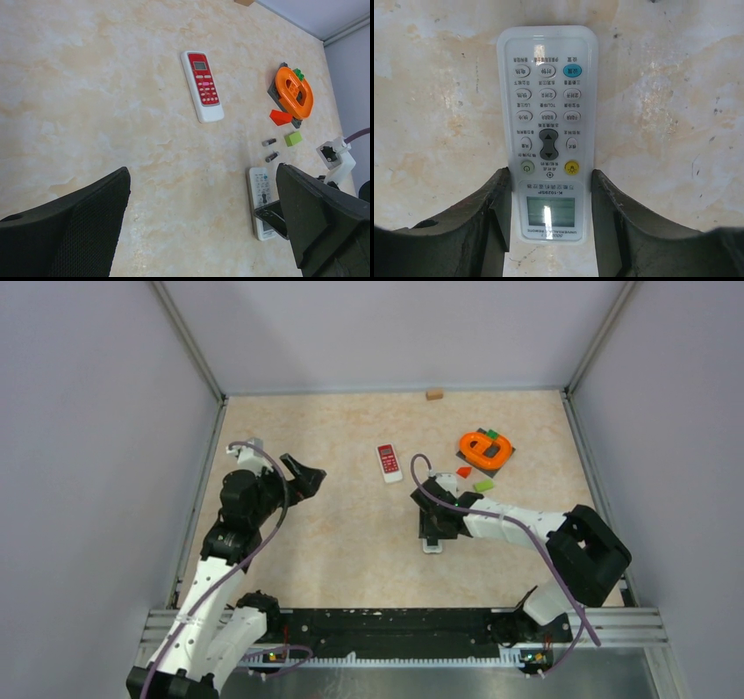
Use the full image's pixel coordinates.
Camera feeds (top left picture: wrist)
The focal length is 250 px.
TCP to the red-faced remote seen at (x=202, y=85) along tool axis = 27.6cm.
